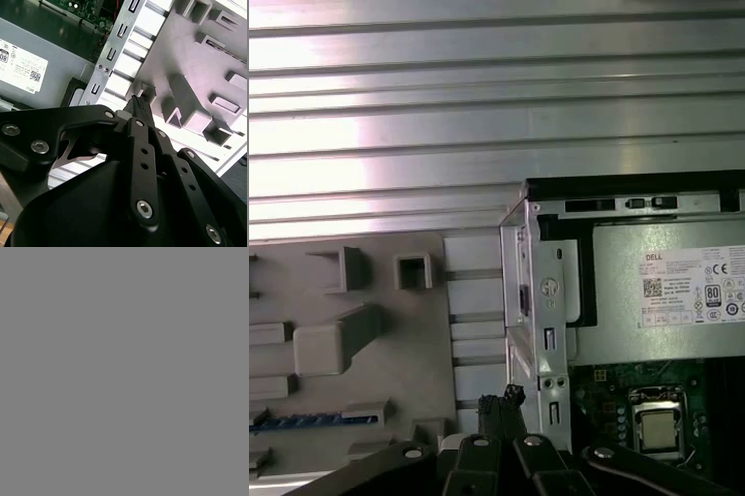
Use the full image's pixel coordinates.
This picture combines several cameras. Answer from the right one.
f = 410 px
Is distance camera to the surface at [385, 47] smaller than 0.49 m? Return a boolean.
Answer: true
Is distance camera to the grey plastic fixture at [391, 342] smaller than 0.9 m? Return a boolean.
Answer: true
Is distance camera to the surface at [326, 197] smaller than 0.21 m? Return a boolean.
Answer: false
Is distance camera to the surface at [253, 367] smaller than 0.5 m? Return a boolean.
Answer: true
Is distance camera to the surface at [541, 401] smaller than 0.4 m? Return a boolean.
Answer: true
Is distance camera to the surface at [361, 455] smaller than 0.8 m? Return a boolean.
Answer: true
